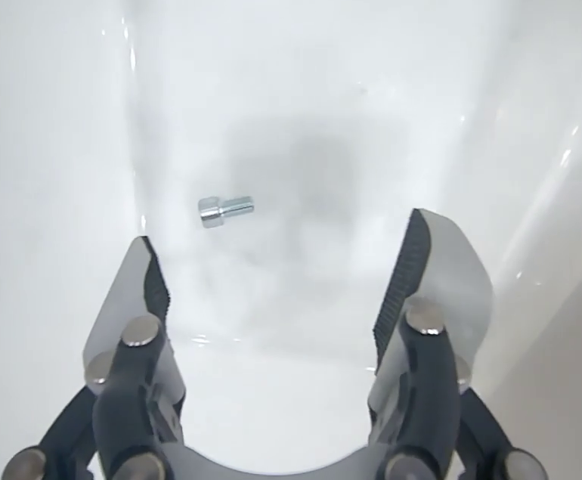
Q1. What's the z-distance of the small bolt at (227, 209) from the camera (mm)?
A1. About 158 mm.

Q2. How far into the scene is the point at (277, 22), counting from the camera (mm)?
A2. About 119 mm.

Q3. What's the distance from my viewpoint to the point at (40, 144) (mm)?
A3. About 143 mm.

Q4. which of the point at (27, 373) and the point at (277, 265) does the camera see from farther away
A4. The point at (27, 373).

Q5. Range to the point at (315, 124) (mm)?
A5. About 137 mm.

Q6. Based on this photo, what's the distance between the small bolt at (227, 209) and the point at (277, 265) (mm)?
A6. About 37 mm.

